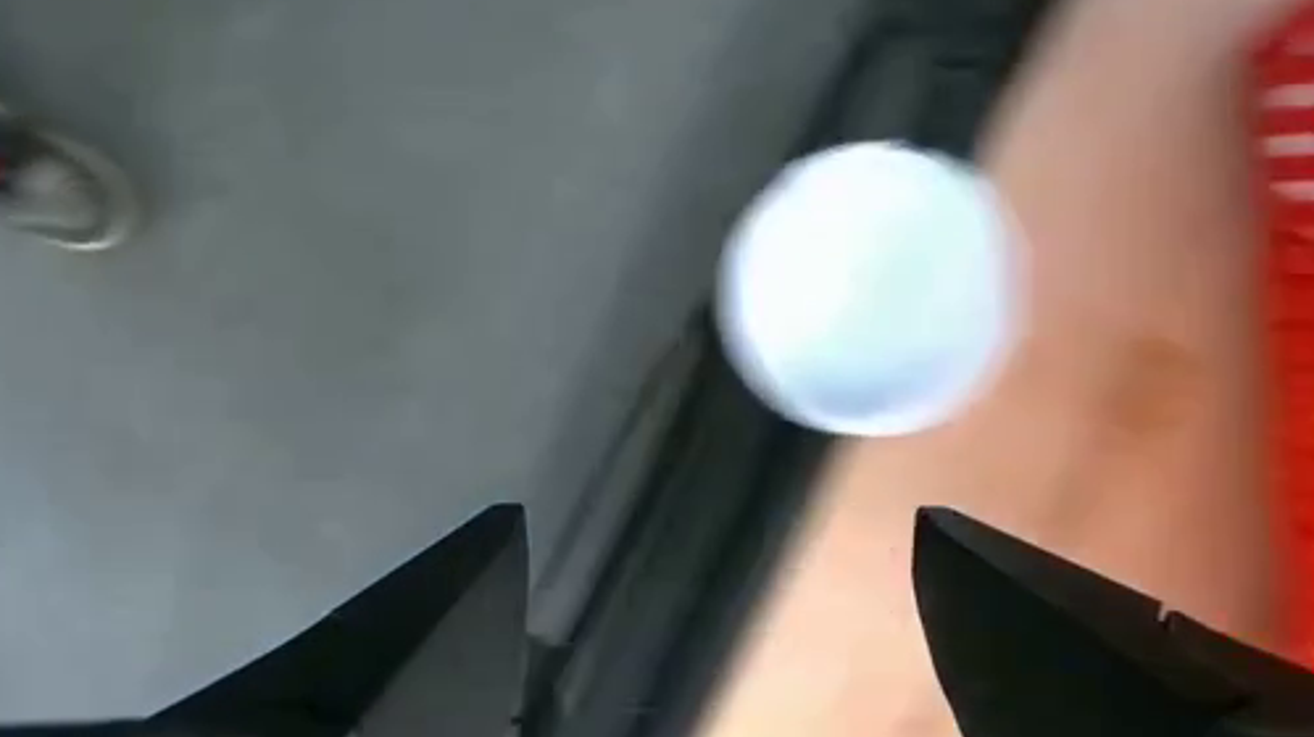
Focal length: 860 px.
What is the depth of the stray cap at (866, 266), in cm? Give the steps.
True size ≈ 4.4 cm
Edge pixels: (866, 143), (866, 435)
Size in the image = 435 - 143 = 292 px
Depth = focal length * true size / size in the image = 860 * 4.4 / 292 = 13.0 cm
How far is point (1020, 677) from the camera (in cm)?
8.1
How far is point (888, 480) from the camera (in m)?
0.144
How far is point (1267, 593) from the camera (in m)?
0.153
